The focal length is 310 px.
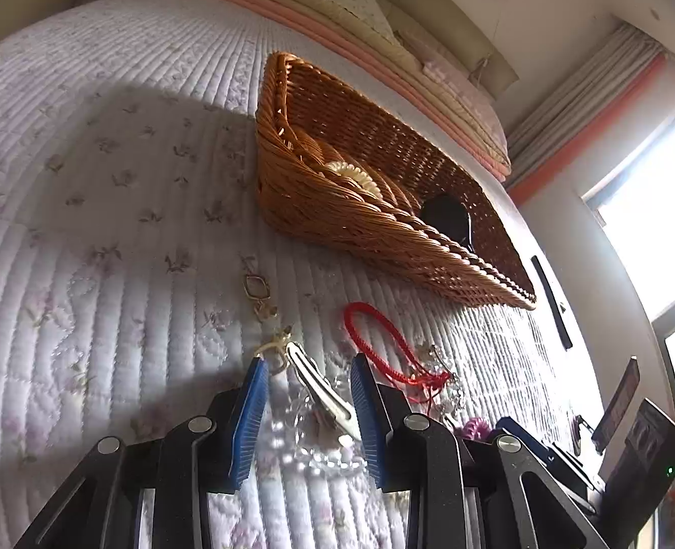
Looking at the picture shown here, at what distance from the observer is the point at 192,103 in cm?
20.5

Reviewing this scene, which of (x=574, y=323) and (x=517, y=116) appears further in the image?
(x=517, y=116)

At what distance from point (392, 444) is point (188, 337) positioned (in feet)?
0.290

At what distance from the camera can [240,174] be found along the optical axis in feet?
0.626

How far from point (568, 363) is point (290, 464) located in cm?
70.0

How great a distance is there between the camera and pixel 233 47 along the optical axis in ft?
1.120

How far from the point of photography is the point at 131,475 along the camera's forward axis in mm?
56

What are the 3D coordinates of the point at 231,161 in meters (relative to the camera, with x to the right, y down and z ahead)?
(-0.070, -0.077, 0.192)

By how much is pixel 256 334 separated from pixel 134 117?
169mm

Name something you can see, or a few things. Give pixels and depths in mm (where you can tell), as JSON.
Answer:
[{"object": "metal hair clip", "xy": [321, 391], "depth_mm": 136}, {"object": "cream coil hair tie", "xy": [354, 176]}, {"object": "small gold-coloured charm", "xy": [256, 290], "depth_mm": 150}]

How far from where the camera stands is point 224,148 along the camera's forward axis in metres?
0.195

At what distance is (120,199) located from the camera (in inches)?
4.89

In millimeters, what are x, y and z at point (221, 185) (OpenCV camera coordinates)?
(-70, -54, 174)

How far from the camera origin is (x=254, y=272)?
0.508 feet

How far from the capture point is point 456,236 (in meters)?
0.239

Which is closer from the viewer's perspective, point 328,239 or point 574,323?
point 328,239

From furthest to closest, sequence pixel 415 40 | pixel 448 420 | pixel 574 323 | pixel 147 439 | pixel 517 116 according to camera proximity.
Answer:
pixel 517 116 > pixel 415 40 > pixel 574 323 > pixel 448 420 > pixel 147 439

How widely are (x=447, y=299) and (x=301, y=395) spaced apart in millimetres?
186
